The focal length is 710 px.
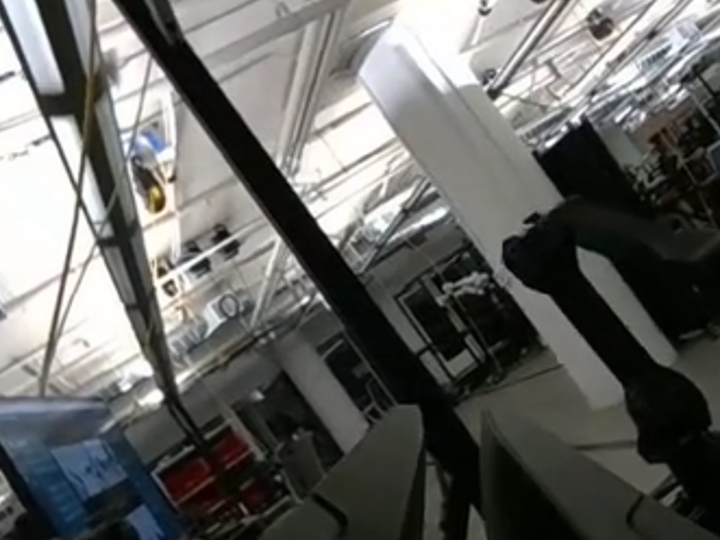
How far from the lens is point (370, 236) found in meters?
5.326

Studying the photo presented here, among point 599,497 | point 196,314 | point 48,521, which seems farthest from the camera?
point 196,314

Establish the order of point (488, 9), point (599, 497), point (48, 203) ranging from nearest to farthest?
point (599, 497) → point (48, 203) → point (488, 9)

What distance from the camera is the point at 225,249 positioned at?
5.357 meters

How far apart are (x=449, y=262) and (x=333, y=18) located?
2185 millimetres

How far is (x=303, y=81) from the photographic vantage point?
4.227 metres

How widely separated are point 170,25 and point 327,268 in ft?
1.045

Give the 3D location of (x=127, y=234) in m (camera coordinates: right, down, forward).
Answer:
(-1.050, -0.159, 3.244)

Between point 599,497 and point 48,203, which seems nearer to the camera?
point 599,497

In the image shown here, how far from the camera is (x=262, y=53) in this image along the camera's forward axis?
3843 millimetres

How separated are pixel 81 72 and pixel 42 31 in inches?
7.72

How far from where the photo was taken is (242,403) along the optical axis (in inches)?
197.26

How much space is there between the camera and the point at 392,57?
13.957 ft

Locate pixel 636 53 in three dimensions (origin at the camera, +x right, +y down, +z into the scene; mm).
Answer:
(1996, -1560, 5077)

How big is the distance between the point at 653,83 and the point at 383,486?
18.356ft

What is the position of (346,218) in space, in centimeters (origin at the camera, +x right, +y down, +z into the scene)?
(-9.2, -37.7, 531.0)

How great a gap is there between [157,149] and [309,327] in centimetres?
183.1

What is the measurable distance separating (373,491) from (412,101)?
4.298m

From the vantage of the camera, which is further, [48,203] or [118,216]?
[48,203]

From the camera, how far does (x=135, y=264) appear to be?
3.566 metres

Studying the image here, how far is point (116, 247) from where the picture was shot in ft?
10.918

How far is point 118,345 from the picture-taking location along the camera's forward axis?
16.826 feet
